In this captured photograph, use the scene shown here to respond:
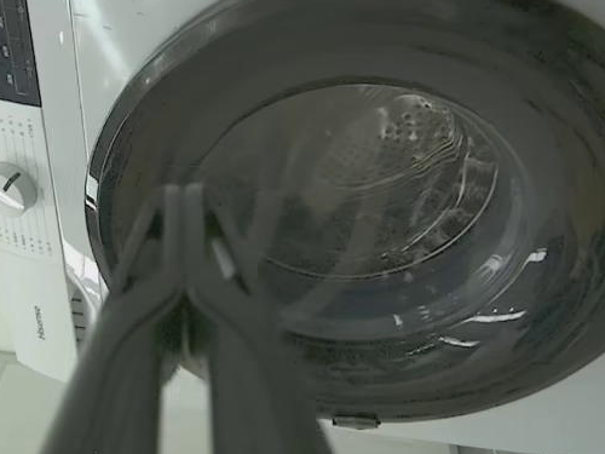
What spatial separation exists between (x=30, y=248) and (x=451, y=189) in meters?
0.430

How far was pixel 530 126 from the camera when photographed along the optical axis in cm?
47.7

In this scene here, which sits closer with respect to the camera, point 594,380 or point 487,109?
point 487,109

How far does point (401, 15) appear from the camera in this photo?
15.73 inches

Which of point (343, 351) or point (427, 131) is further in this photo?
point (343, 351)

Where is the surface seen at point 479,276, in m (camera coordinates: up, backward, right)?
(-0.045, -0.627, 0.165)

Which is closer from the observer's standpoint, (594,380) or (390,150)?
(390,150)

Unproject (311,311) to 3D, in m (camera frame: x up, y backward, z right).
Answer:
(-0.090, -0.672, 0.006)

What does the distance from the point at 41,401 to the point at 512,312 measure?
136.0 cm

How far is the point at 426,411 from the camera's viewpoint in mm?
673

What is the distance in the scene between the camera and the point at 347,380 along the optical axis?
67.0 centimetres

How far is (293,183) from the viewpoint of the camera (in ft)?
1.892

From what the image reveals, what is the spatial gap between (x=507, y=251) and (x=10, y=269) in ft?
1.659

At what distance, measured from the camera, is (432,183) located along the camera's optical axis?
1.950 feet

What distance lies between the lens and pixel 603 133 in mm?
463

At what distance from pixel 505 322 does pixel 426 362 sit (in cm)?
8.8

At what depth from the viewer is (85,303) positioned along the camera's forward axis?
648 mm
